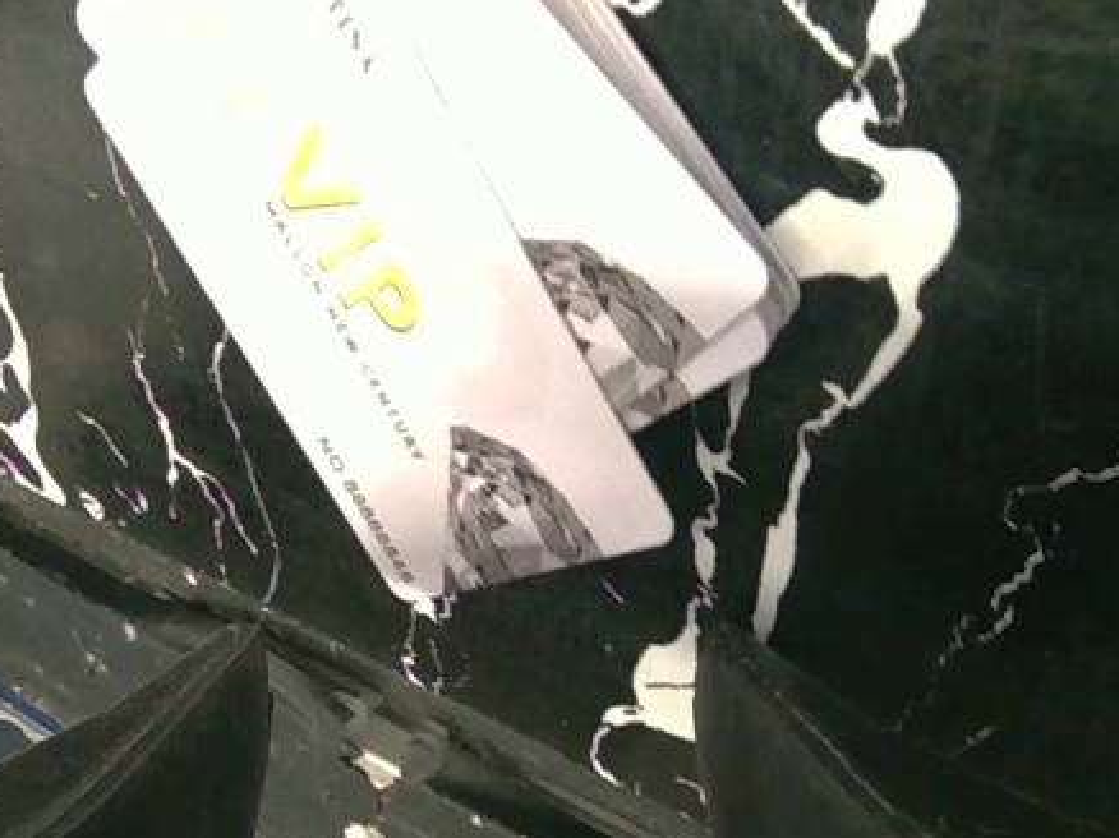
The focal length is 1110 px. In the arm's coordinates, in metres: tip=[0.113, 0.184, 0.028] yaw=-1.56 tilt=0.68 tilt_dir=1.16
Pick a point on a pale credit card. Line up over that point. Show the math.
Pale credit card: pixel (292, 149)
Where the gripper would land: (558, 568)
Offset right in the picture ≈ -0.032 m
Offset up in the picture ≈ 0.058 m
Picture right, in the arm's axes = (cos(yaw), sin(yaw)) = (cos(-1.56), sin(-1.56)) = (0.011, -1.000)
Picture up, in the arm's axes = (-sin(yaw), cos(yaw)) = (1.000, 0.011)
Move = offset right × picture right + offset up × picture up = -0.032 × (0.011, -1.000) + 0.058 × (1.000, 0.011) = (0.058, 0.033) m
New position = tip + move = (0.113, 0.184) + (0.058, 0.033) = (0.171, 0.217) m
Length of the move = √(0.058² + 0.033²) = 0.067 m
Lined up already (within 0.02 m)? 0.067 ≥ 0.02, so no
